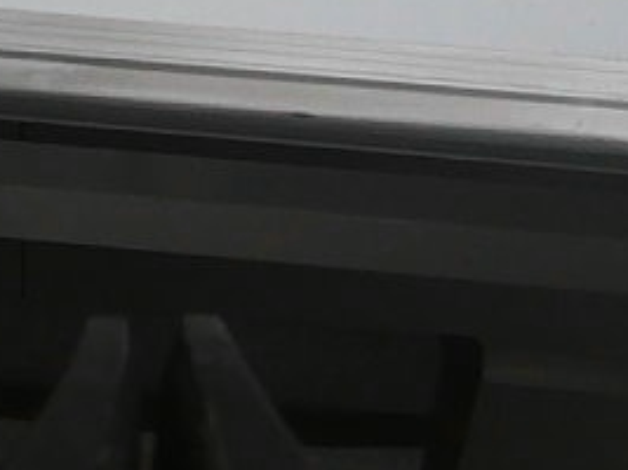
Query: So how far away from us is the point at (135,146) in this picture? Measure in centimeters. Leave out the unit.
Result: 24.3
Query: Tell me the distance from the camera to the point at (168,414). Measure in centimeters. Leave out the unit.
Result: 10.2
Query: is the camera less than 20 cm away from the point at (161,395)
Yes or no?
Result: yes
